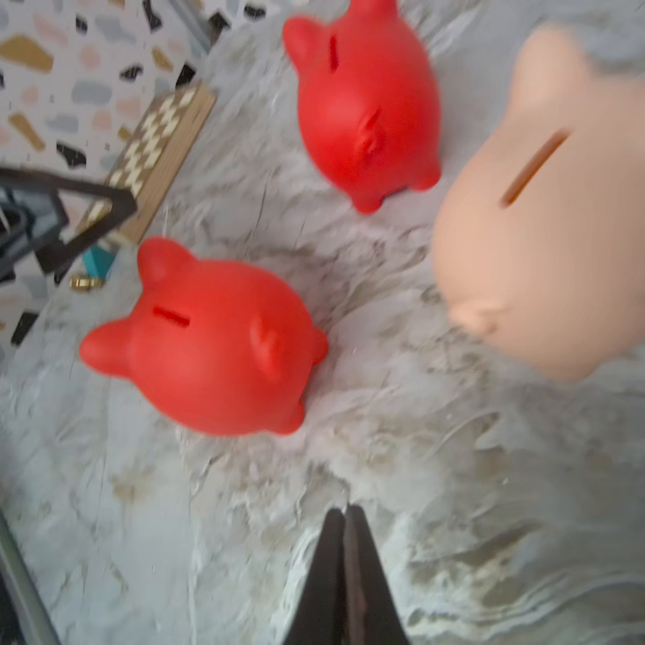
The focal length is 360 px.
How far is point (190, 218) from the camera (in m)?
0.43
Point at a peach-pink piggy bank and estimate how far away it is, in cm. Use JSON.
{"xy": [590, 202], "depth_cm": 11.6}
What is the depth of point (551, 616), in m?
0.15
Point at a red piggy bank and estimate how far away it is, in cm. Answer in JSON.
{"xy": [218, 343], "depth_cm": 18.3}
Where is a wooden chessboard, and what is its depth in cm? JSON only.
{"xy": [150, 162], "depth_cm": 47.7}
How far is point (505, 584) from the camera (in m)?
0.16
